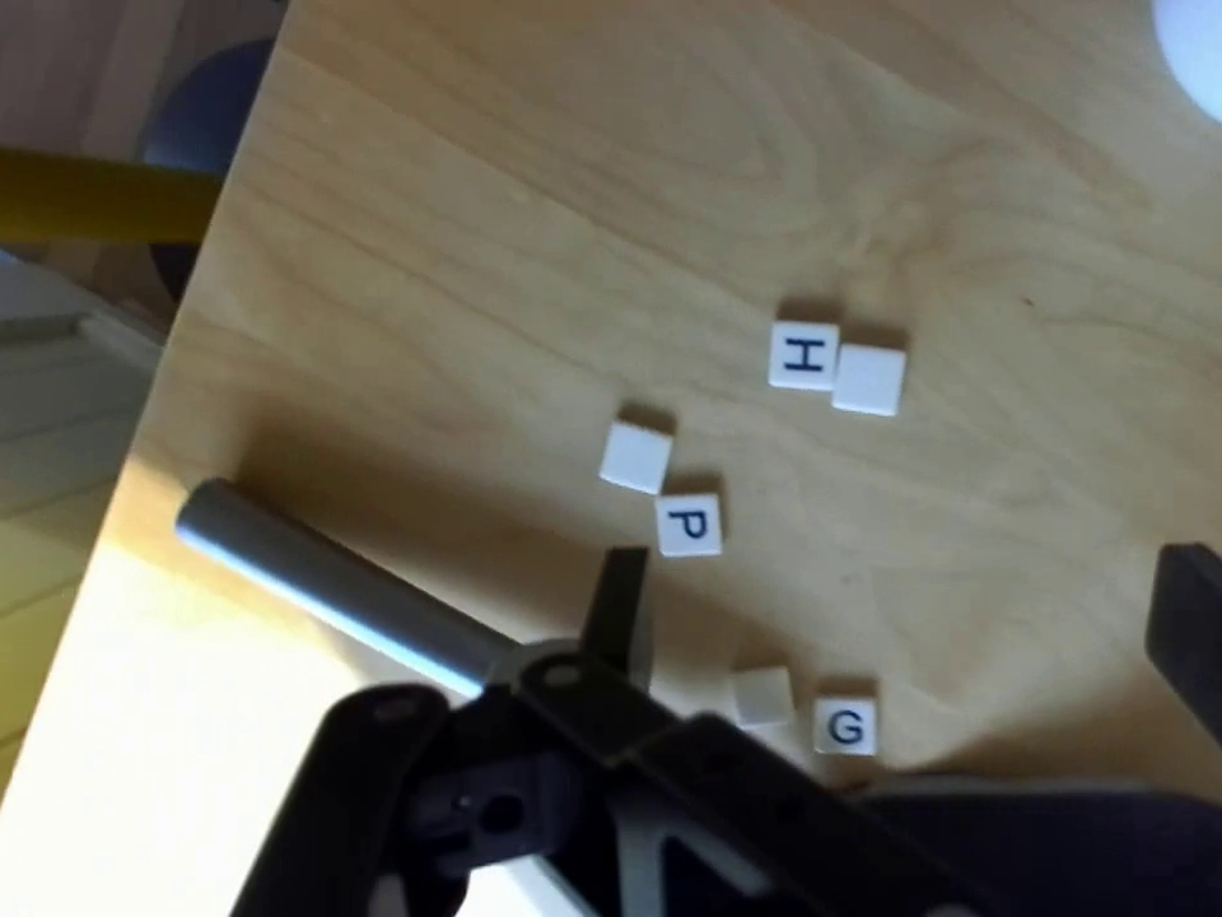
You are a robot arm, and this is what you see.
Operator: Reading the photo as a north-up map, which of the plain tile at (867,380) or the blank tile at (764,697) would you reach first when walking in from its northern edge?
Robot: the plain tile
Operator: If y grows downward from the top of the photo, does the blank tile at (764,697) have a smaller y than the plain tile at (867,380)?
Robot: no
